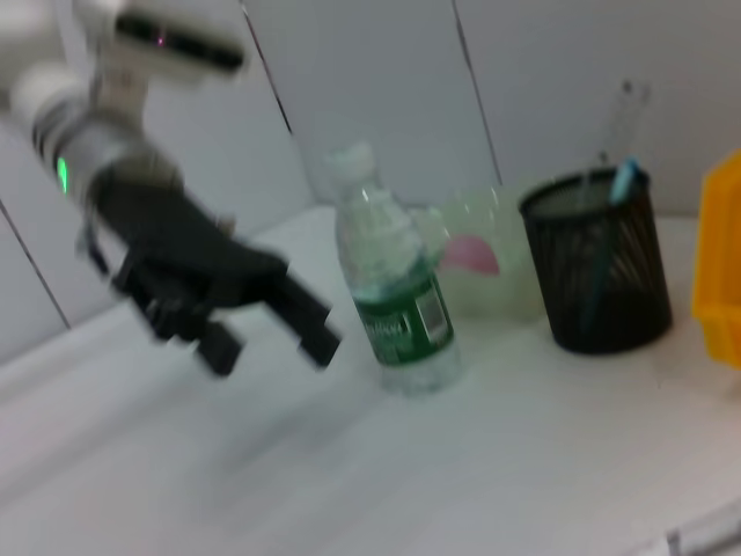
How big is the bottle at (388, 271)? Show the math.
Physical size ~ 17.6 cm
Endpoints: (346, 149), (430, 391)
Apparent size = sqrt((430 - 346)**2 + (391 - 149)**2) = 256 px
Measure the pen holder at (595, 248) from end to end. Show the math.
Physical size ~ 12.2 cm
Endpoints: (580, 175), (623, 350)
Apparent size = sqrt((623 - 580)**2 + (350 - 175)**2) = 180 px
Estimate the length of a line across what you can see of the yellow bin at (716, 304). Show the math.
Physical size ~ 10.1 cm
Endpoints: (716, 168), (716, 358)
Apparent size = 358 - 168 = 190 px
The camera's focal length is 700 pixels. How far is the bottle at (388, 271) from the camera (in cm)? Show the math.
Distance = focal length * physical size / apparent size = 700 * 17.6 / 256 = 48.1 cm
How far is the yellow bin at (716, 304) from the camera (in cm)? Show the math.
Distance = focal length * physical size / apparent size = 700 * 10.1 / 190 = 37.2 cm
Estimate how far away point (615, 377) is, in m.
0.437
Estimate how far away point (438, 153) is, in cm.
83.0
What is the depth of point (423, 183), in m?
0.878
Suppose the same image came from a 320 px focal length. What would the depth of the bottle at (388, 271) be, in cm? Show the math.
Distance = focal length * physical size / apparent size = 320 * 17.6 / 256 = 22.0 cm
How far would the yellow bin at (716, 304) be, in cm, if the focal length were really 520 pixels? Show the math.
Distance = focal length * physical size / apparent size = 520 * 10.1 / 190 = 27.6 cm
